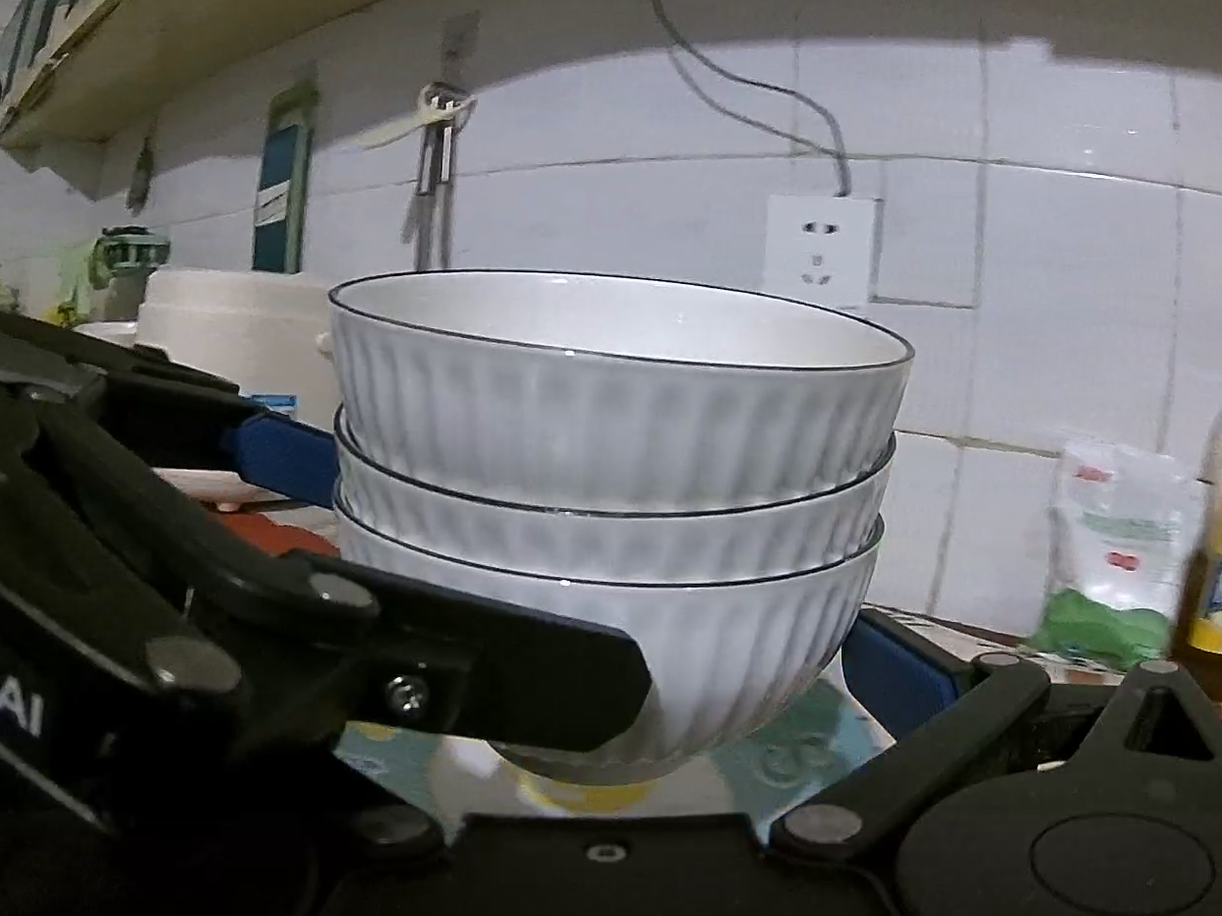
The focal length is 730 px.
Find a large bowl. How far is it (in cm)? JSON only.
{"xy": [542, 389], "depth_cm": 8.8}
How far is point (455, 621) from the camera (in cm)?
8.1
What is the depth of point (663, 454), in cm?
9.2
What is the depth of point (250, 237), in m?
0.959
